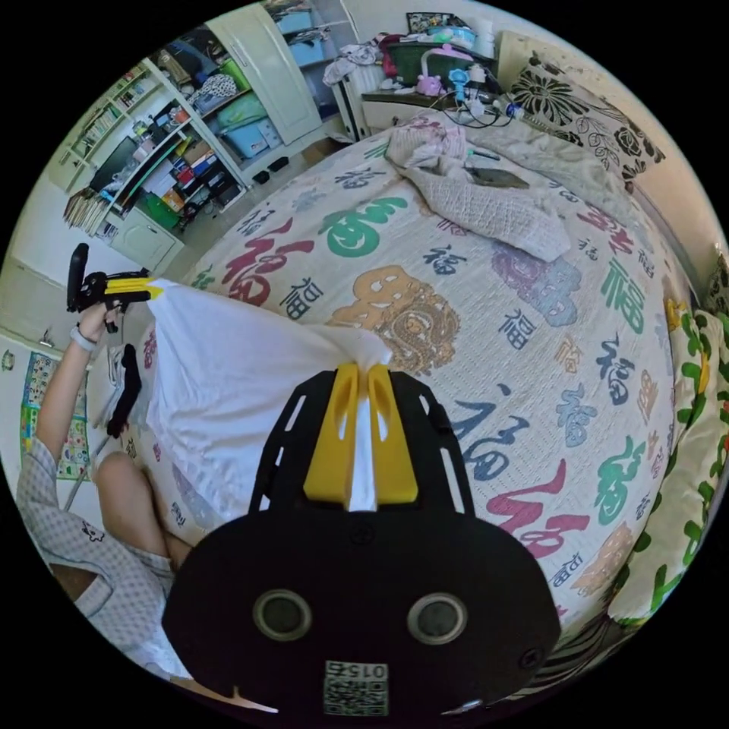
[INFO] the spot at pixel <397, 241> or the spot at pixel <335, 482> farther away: the spot at pixel <397, 241>
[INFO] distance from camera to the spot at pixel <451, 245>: 30.0 cm
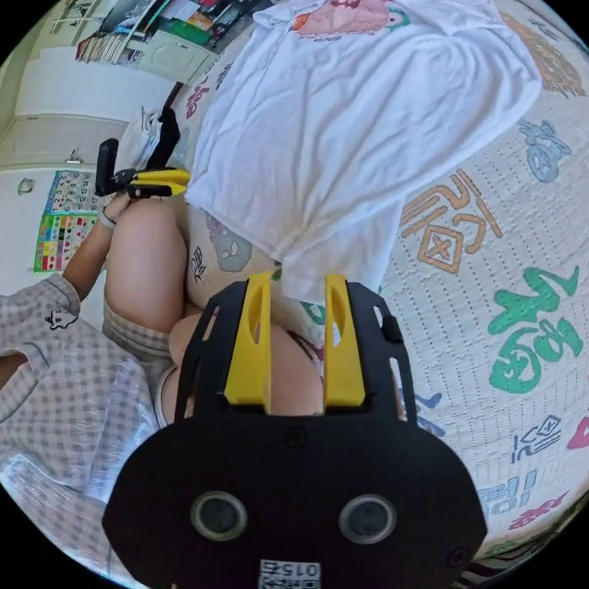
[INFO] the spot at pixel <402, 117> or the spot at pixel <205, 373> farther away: the spot at pixel <402, 117>
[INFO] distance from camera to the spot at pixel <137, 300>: 32.2 cm
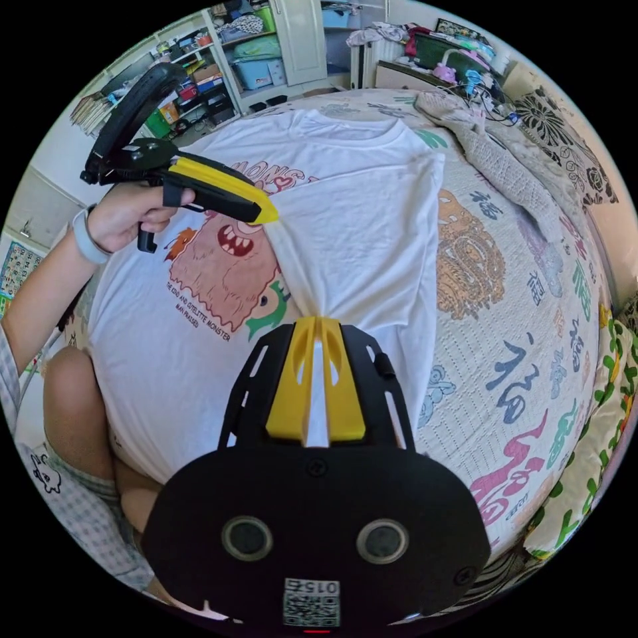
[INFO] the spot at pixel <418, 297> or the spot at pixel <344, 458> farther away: the spot at pixel <418, 297>
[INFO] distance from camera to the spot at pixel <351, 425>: 6.0 cm
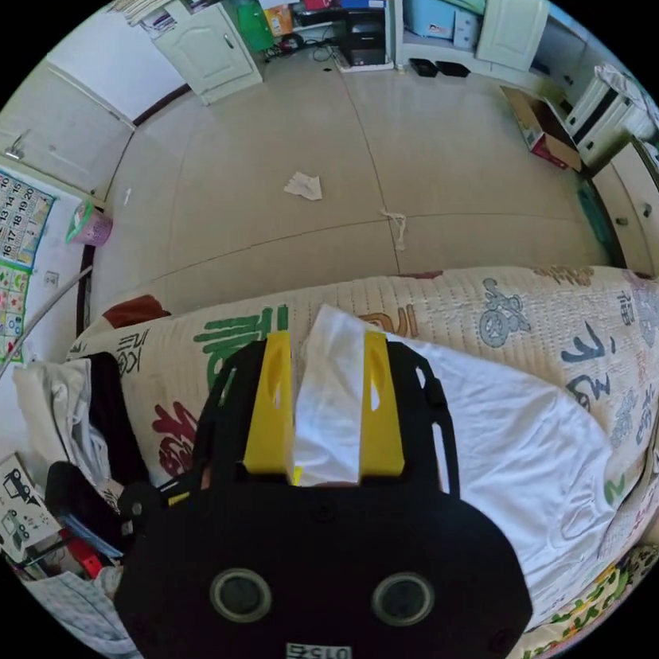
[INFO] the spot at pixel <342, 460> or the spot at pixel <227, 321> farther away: the spot at pixel <227, 321>
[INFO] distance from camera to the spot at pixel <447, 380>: 17.5 cm
